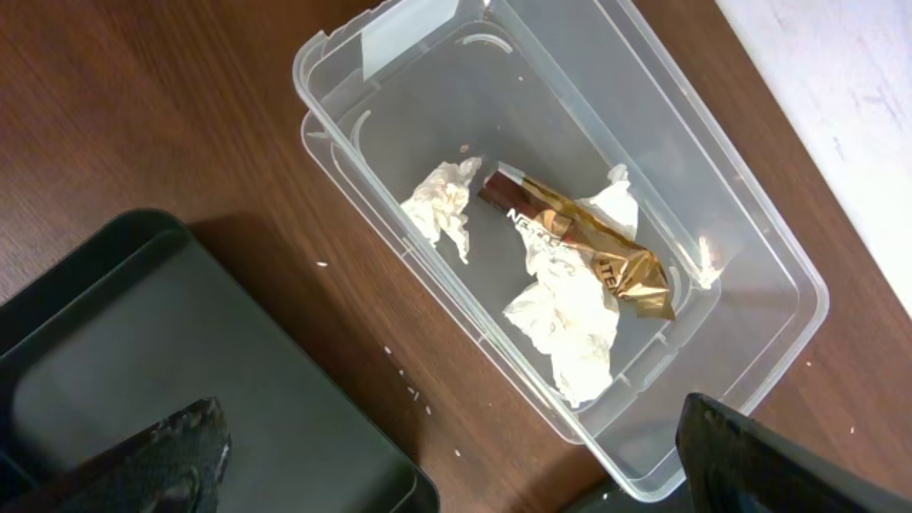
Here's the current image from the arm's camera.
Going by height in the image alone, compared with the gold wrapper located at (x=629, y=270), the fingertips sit lower.
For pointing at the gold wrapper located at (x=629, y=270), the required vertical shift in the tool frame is down.
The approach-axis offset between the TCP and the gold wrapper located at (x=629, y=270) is 22.2 cm.
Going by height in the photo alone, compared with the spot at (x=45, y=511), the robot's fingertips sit higher.
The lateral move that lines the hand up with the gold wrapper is 12.2 cm right.
